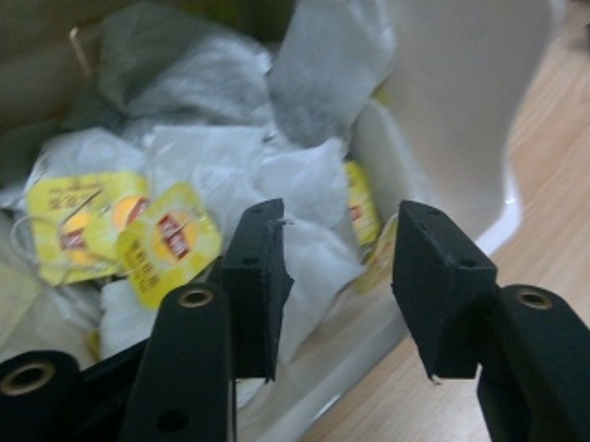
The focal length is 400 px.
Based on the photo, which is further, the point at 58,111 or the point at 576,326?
the point at 58,111

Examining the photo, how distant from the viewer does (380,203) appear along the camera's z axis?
0.14 metres

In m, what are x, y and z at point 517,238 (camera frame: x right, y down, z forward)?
(0.107, 0.008, 0.190)

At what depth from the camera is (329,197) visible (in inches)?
4.82

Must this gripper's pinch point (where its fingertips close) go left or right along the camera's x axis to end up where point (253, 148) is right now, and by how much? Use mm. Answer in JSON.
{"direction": "left", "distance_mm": 25}

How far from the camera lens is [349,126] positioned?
141 millimetres

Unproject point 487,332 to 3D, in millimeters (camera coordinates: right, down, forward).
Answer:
(35, 20, 71)

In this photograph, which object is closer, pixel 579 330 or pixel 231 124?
pixel 579 330

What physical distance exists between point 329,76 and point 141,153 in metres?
0.07

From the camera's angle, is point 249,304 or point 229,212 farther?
point 229,212

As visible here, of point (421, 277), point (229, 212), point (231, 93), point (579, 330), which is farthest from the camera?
point (231, 93)

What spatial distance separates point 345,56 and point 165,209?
8.2 cm

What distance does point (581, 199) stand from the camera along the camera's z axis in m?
0.20

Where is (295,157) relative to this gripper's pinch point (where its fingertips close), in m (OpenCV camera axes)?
(-0.012, -0.027, 0.012)

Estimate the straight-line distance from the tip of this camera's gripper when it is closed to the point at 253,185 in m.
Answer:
0.03

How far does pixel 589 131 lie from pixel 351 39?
0.588 feet

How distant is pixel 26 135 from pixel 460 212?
15.0 cm

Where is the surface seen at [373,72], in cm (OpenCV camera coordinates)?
(2.8, -5.3, 14.2)

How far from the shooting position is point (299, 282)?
10.6 cm

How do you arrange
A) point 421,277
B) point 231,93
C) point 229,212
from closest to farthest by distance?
point 421,277, point 229,212, point 231,93

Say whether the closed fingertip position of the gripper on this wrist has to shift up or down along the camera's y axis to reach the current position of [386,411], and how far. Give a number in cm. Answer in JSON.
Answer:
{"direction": "down", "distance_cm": 6.4}

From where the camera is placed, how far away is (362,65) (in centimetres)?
14.2

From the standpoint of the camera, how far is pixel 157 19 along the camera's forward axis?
5.12 inches

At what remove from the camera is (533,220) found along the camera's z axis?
7.71 inches

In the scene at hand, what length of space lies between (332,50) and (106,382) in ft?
0.41

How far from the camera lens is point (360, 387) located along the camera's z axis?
153mm

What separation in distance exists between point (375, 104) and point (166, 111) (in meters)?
0.07
